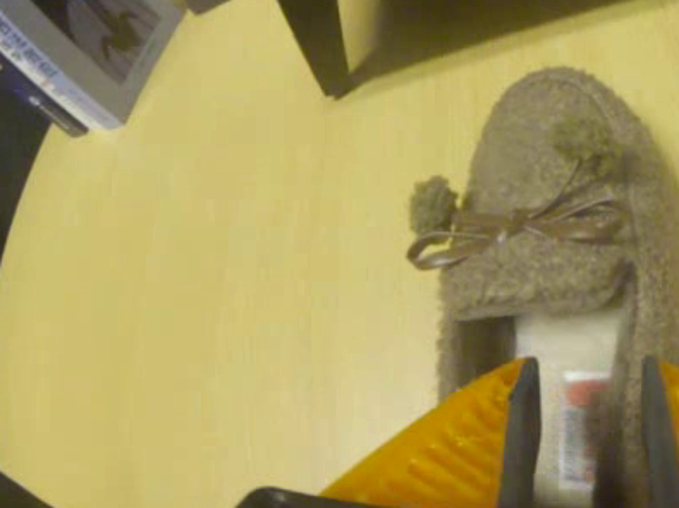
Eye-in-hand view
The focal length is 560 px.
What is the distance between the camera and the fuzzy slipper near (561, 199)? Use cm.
approx. 17.0 centimeters

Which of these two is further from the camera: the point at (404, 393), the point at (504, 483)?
the point at (404, 393)

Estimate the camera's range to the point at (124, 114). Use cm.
approx. 51.5 centimeters

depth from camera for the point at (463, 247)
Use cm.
approx. 18.1 centimeters

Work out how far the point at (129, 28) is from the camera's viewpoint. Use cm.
approx. 51.6 centimeters

